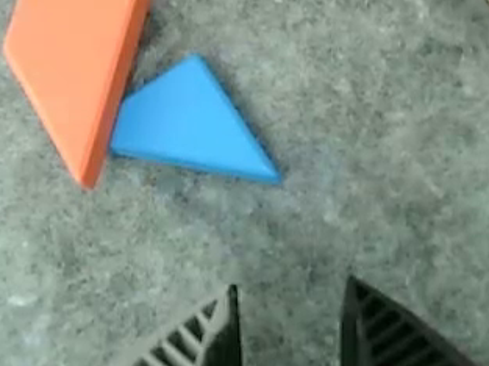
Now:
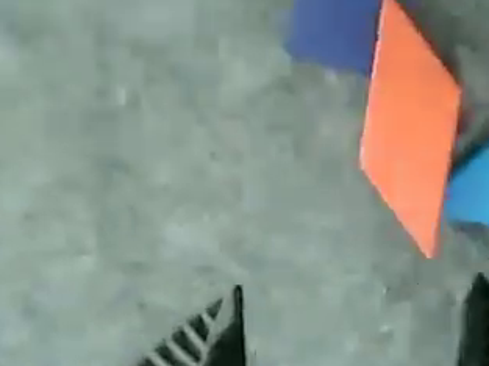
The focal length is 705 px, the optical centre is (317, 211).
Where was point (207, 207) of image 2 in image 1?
out of view
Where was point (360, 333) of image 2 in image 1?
out of view
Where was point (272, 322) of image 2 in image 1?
out of view
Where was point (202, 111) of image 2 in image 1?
out of view
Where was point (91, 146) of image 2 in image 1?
out of view
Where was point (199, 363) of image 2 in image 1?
on the gripper
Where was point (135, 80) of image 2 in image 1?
out of view
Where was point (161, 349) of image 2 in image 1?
on the gripper
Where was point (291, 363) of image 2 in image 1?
out of view
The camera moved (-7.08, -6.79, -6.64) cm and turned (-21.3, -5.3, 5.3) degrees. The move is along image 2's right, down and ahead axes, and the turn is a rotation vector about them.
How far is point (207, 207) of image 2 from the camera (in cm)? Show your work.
Same point in image 1: out of view, so can't triangulate
Estimated depth ≈ 22.3 cm
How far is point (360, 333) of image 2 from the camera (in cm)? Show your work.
Same point in image 1: out of view, so can't triangulate
Estimated depth ≈ 22.3 cm
